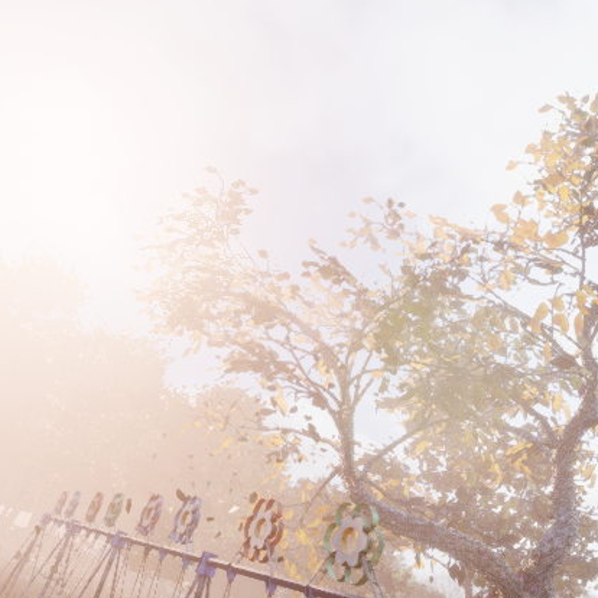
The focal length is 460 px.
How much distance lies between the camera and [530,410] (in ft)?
74.7

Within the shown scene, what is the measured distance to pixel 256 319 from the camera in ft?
67.5

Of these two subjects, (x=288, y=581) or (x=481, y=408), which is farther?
(x=481, y=408)

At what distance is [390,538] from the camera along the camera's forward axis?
29.5 m

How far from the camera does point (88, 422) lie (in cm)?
7135

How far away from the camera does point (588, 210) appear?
24.1m

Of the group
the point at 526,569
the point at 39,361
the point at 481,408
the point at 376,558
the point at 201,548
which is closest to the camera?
the point at 376,558

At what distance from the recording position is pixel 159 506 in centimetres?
1337

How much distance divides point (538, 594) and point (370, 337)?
1201 cm

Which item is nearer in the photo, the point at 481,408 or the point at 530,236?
the point at 481,408

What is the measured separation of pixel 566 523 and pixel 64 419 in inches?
2708

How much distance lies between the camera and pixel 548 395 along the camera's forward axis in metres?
30.1

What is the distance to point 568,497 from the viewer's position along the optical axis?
2116 centimetres

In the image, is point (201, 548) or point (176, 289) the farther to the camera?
point (201, 548)

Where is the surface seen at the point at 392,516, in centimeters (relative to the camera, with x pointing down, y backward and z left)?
(971, -2138, -409)

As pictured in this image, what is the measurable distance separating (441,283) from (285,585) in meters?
18.4

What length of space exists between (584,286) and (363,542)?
10586 millimetres

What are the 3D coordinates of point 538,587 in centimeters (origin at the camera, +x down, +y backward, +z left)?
(1146, -1945, -945)

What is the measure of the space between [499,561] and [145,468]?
49.4 meters

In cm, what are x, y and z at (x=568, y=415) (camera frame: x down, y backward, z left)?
(724, -3033, -1678)

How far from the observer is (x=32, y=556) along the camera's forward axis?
2629 inches

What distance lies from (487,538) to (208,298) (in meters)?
21.6

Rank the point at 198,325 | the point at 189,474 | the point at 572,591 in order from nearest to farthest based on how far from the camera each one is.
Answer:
1. the point at 198,325
2. the point at 572,591
3. the point at 189,474
